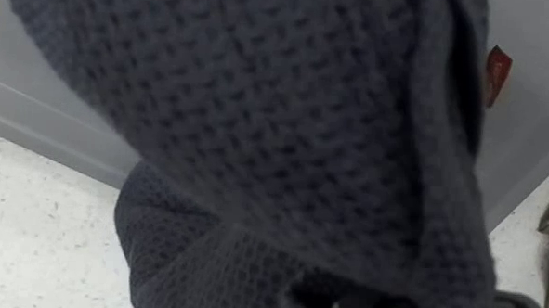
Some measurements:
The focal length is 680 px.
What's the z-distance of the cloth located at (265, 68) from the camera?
The distance between the camera and the cloth located at (265, 68) comes out to 132 millimetres.
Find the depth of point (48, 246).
In this image, the depth of point (48, 246) is roughly 421 millimetres.
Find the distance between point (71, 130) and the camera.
The distance between the camera and point (71, 130) comes out to 370 millimetres.
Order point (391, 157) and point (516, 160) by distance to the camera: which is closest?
Of point (391, 157) and point (516, 160), nearest the camera position is point (391, 157).
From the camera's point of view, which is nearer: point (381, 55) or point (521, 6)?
Point (381, 55) and point (521, 6) differ in depth, and the closer of them is point (381, 55).
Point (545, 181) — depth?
The distance between the lens and point (545, 181) is 417 millimetres.
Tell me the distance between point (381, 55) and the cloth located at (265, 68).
The distance from point (381, 55) to the cloth located at (265, 68) is 23 millimetres.
